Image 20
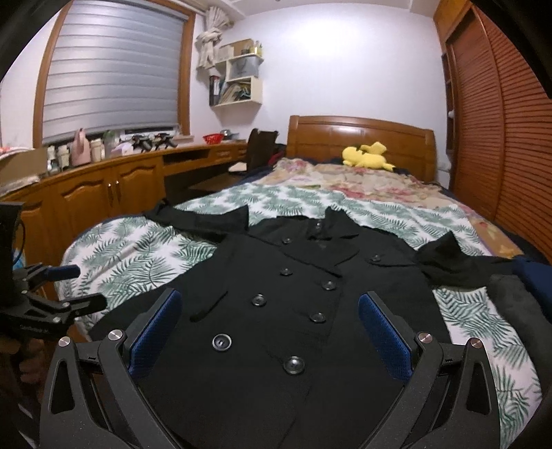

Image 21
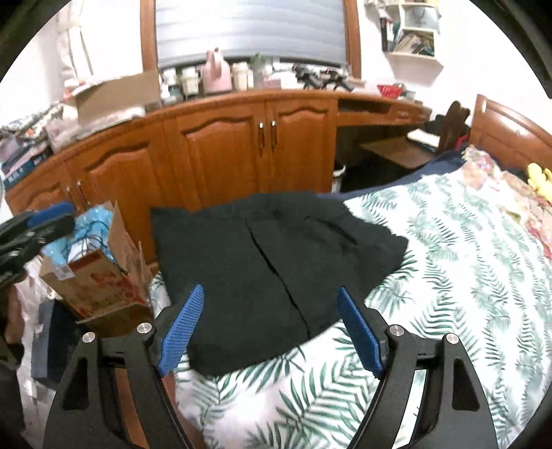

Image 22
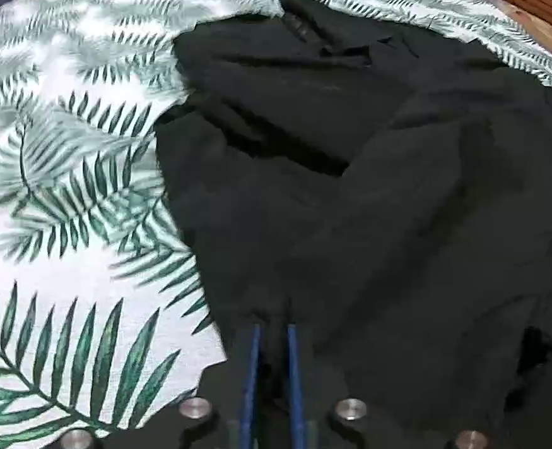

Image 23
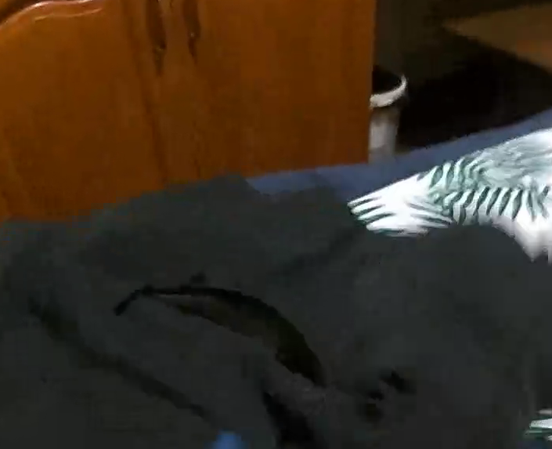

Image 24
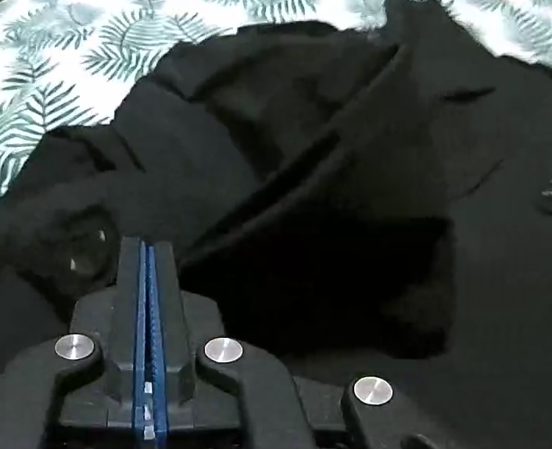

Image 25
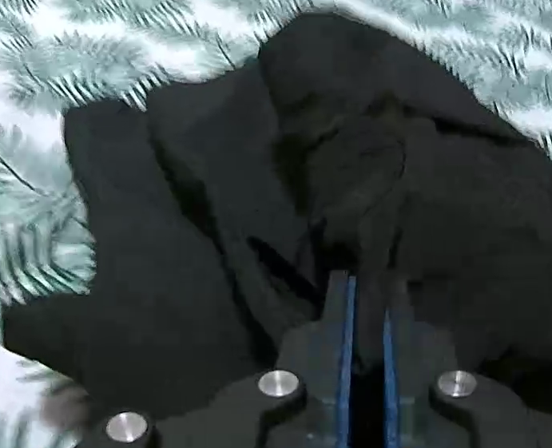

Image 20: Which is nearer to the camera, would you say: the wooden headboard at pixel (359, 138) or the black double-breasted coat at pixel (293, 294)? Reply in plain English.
The black double-breasted coat is nearer the lens.

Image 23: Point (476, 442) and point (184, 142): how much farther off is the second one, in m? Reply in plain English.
About 0.62 meters.

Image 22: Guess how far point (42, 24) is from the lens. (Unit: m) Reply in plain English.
0.47 meters.

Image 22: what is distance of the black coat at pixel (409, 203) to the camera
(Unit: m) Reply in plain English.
I'd say 0.17 meters.

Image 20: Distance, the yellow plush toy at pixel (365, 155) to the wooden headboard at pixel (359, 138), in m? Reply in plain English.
Roughly 0.24 meters in a straight line.

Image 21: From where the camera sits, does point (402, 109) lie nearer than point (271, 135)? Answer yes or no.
no

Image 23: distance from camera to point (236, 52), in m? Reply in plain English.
Roughly 0.73 meters.

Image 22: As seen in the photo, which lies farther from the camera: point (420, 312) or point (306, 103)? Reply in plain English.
That would be point (306, 103).

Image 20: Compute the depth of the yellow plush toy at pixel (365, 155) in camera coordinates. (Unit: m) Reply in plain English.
It's 1.57 meters away.

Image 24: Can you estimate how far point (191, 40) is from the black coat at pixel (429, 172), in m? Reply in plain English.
About 0.36 meters.

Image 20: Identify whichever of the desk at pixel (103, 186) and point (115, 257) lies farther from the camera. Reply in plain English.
The desk at pixel (103, 186) is further away.

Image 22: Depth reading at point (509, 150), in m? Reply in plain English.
0.24 meters.

